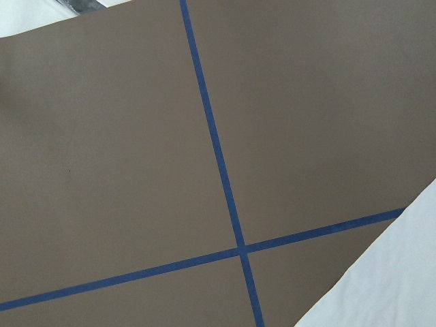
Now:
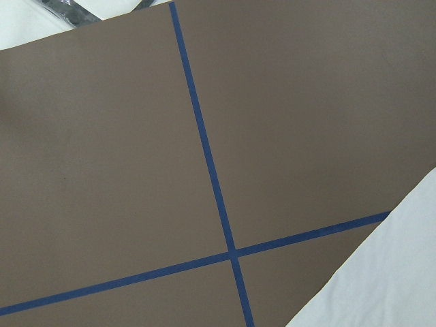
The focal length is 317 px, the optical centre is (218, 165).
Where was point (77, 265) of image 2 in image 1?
[82, 259]
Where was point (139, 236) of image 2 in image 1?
[146, 230]
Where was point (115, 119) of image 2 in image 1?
[121, 110]
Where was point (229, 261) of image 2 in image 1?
[238, 257]
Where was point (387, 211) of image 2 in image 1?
[402, 207]
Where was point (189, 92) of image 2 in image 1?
[198, 82]
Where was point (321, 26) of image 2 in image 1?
[336, 15]
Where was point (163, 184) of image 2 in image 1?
[170, 178]
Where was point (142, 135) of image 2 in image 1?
[148, 127]
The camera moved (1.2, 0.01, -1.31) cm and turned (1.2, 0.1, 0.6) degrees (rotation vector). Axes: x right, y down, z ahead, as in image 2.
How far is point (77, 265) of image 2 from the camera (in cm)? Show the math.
Same point in image 1: (82, 259)
Lens distortion: small
Without the rotation = (82, 259) rotated by (-1.2, -0.1, -0.6) degrees = (81, 268)
Shift in x = 81 - 77 = 4 px, too small to triangulate
Depth by eye: about 43.3 cm
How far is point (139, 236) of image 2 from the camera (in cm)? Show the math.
Same point in image 1: (146, 230)
Lens distortion: small
Without the rotation = (146, 230) rotated by (-1.2, -0.1, -0.6) degrees = (146, 238)
Shift in x = 146 - 139 = 7 px, too small to triangulate
Depth by eye: about 43.3 cm
